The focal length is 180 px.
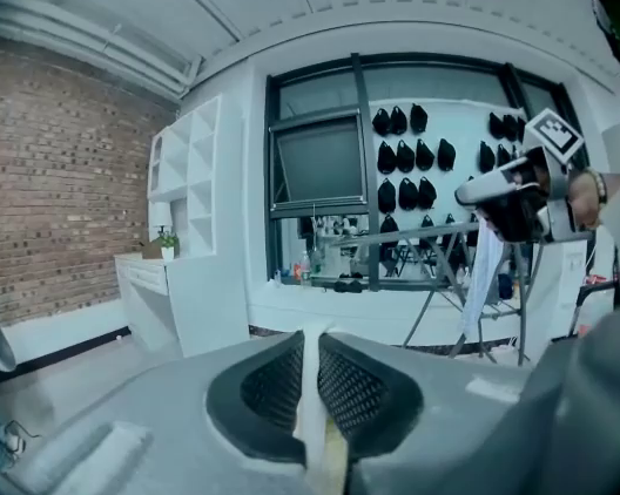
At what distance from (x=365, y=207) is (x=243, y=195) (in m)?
0.957

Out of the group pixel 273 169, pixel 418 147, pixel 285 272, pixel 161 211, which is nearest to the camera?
pixel 161 211

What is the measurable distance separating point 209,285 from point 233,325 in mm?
387

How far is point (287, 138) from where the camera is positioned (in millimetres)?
1600

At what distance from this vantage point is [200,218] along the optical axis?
1084 mm

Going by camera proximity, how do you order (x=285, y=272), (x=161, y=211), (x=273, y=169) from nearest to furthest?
(x=161, y=211) → (x=273, y=169) → (x=285, y=272)

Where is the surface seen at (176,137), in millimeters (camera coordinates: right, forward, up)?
(-1215, 1223, 993)

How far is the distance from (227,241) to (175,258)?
0.366 metres

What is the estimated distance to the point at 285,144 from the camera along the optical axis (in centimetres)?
163.1

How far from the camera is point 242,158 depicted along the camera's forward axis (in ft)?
4.176

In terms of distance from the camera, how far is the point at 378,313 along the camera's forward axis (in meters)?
1.106

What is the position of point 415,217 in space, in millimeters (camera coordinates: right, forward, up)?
(845, 1291, 238)

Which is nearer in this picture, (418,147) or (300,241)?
(418,147)

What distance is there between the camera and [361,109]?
121.0 cm

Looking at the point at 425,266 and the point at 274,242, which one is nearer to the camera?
the point at 425,266

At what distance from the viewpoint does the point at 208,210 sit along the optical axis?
125.1 centimetres

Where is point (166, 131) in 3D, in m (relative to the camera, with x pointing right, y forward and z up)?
(-1.346, 1.193, 1.072)

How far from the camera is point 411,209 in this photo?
4.207 feet

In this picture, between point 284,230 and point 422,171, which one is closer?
point 422,171

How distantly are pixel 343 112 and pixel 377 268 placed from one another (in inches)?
52.66

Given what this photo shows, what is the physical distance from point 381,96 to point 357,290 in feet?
5.946

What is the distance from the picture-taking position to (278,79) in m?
1.475

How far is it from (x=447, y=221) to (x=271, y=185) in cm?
152.7
